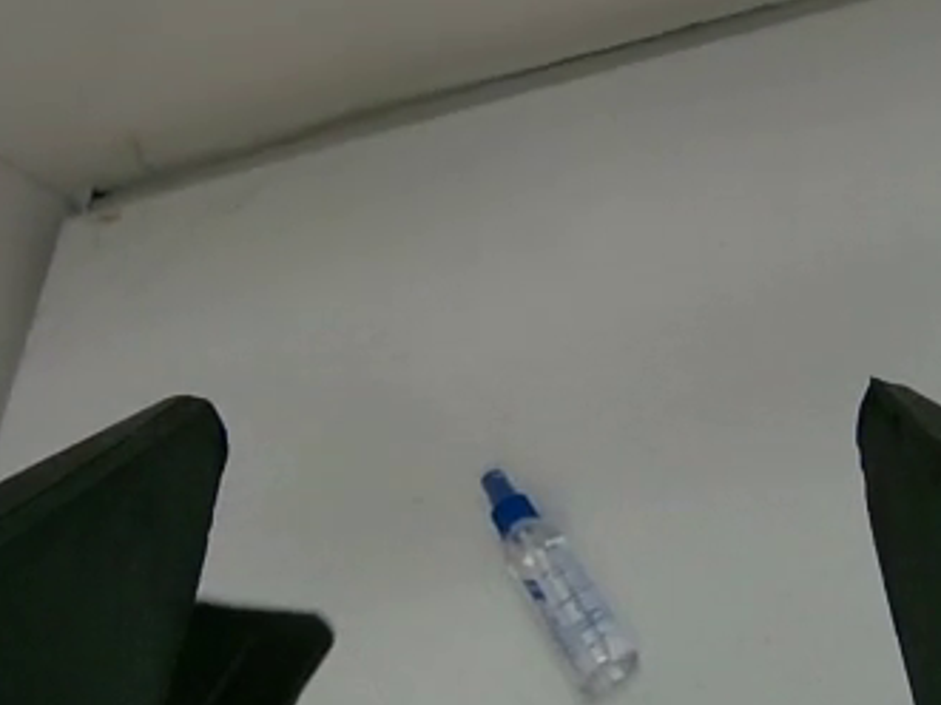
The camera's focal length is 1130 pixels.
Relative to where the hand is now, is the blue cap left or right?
Left.
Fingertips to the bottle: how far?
415 mm.
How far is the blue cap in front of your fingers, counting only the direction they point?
198 mm.
